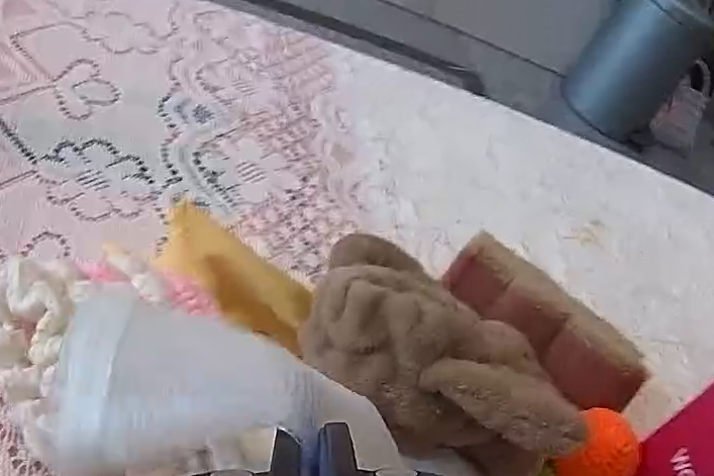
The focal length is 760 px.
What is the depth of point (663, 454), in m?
0.319
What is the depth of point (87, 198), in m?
0.348
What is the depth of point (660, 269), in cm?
54.3
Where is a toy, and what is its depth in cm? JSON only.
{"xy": [454, 379], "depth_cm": 25.6}
